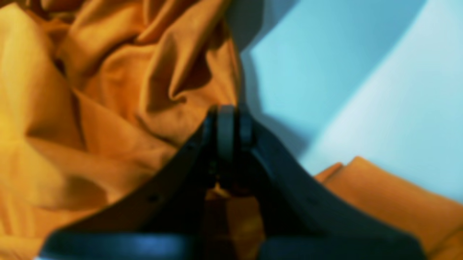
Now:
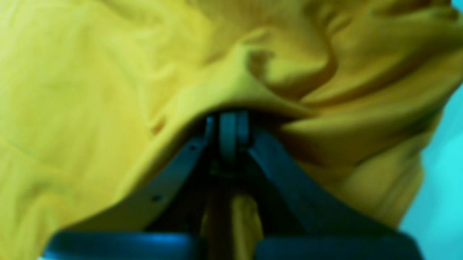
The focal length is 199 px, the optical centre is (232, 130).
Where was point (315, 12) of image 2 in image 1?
out of view
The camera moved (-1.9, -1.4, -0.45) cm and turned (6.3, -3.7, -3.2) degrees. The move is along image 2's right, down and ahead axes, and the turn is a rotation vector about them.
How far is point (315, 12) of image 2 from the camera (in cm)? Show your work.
Match in image 1: out of view, so can't triangulate
Estimated depth ≈ 11.8 cm
